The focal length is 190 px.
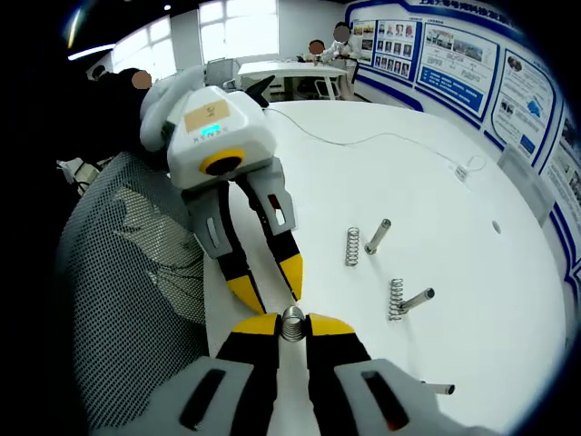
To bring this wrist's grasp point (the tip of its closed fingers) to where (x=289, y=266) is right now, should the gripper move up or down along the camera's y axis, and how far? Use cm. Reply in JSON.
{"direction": "up", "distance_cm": 2.6}

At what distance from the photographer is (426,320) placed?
17.5 cm

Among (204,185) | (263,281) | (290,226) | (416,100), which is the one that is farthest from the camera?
(416,100)

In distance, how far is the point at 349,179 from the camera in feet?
1.07

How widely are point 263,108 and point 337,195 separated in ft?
1.57

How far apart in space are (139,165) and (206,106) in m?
0.17

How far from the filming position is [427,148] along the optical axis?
17.21 inches

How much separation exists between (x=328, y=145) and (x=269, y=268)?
1.006 feet

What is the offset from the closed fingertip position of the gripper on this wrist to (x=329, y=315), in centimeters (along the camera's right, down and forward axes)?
(3.4, 3.7, 6.4)

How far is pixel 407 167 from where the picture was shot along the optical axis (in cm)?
36.2

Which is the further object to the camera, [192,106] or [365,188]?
[365,188]

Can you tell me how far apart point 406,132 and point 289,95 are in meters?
3.15

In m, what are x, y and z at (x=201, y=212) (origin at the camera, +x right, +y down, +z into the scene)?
(-0.075, -0.010, 0.143)

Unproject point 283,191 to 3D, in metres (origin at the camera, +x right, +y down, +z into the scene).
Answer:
(-0.009, -0.027, 0.157)

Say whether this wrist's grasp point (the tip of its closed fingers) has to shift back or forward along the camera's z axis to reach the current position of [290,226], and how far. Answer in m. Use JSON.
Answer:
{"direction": "forward", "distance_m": 0.034}

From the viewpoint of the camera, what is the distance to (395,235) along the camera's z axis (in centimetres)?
25.2

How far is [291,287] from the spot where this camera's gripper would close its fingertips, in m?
0.04

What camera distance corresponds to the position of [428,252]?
0.763 ft

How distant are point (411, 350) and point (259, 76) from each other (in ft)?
7.08

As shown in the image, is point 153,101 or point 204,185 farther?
point 204,185

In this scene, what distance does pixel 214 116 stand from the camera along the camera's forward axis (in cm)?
8.3

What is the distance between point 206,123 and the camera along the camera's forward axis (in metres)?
0.08

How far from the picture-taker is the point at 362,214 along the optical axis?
27.6 cm

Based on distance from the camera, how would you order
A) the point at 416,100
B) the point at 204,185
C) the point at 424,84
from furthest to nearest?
the point at 416,100 > the point at 424,84 > the point at 204,185

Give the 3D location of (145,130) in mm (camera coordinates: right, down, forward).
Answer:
(-85, -54, 75)

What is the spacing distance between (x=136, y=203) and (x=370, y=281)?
30.5 centimetres

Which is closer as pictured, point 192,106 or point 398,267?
point 192,106
